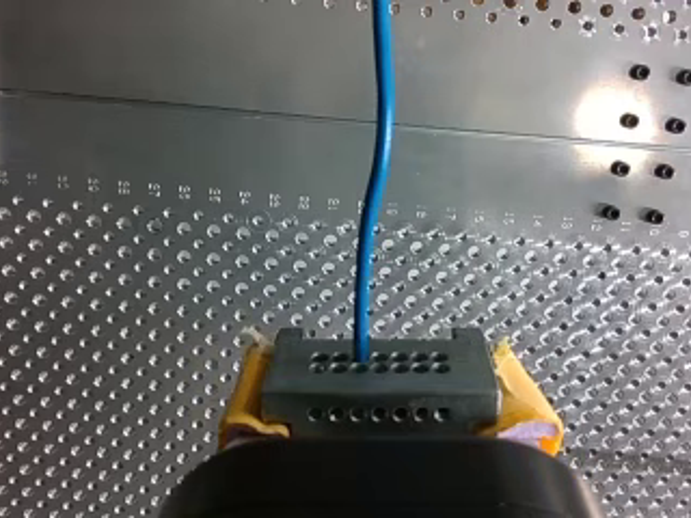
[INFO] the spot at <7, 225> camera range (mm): 451
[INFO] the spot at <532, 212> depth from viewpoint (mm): 438
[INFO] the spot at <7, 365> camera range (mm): 481
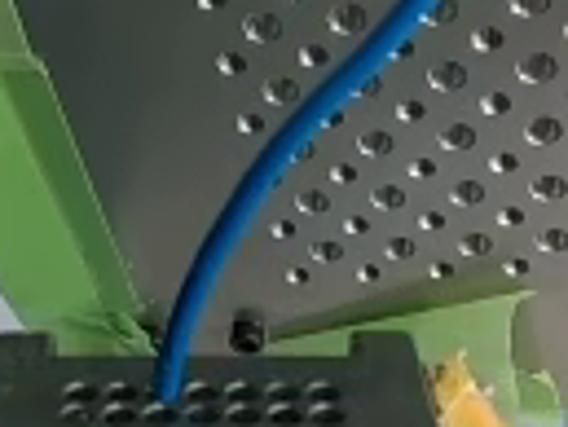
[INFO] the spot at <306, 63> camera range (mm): 321
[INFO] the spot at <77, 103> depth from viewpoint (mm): 339
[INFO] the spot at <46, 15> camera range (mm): 318
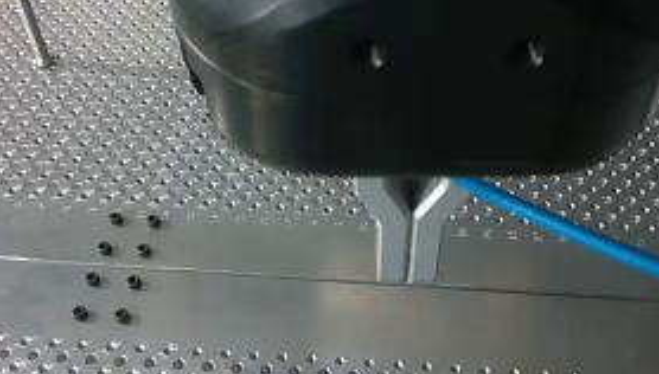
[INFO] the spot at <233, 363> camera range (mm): 492
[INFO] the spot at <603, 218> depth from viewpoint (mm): 581
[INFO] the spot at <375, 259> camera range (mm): 554
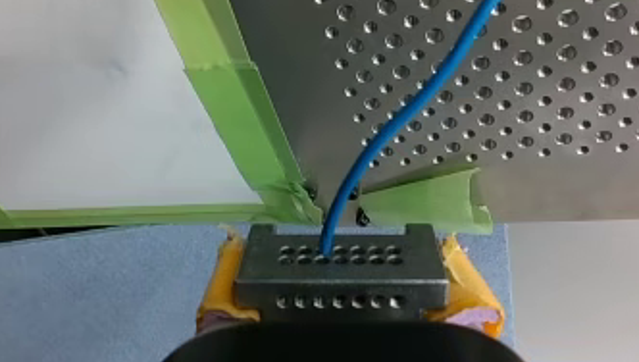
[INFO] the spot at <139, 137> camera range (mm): 393
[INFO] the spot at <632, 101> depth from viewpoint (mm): 296
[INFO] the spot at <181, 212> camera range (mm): 459
